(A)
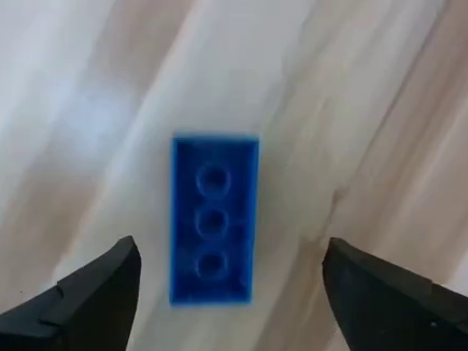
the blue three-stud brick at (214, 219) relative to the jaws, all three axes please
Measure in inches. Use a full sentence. To bring the fingertips to the blue three-stud brick at (214, 219), the gripper must move 0.2 in left, 0.1 in up and 1.0 in forward.
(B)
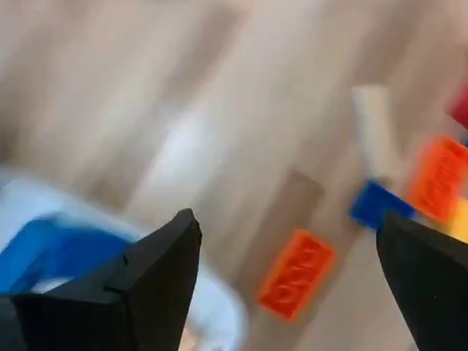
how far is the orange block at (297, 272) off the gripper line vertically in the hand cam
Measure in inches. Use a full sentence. Relative to where the jaws point in the wrist view, the orange block at (297, 272) is 4.0 in down.
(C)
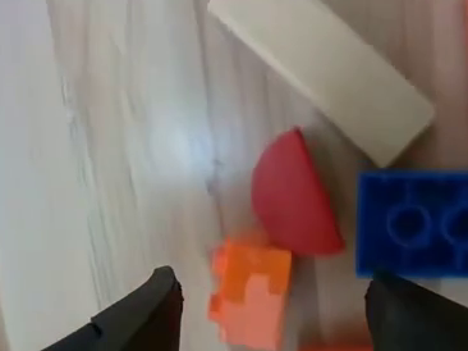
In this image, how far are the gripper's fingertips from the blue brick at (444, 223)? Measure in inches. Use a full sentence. The gap from the gripper tips to the blue brick at (444, 223) is around 2.2 in.
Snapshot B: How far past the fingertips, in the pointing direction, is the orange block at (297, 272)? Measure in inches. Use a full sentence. Depth-wise, along the approach, the orange block at (297, 272) lies in front of the fingers by 4.3 in.
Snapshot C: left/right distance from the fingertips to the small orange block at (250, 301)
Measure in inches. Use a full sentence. Measured sideways from the fingers, the position of the small orange block at (250, 301) is 0.2 in left.
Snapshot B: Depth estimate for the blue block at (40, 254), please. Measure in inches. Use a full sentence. The image puts the blue block at (40, 254) at a depth of 8.0 in.
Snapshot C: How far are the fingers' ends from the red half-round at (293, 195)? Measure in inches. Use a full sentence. The distance separating the red half-round at (293, 195) from the fingertips is 1.1 in.
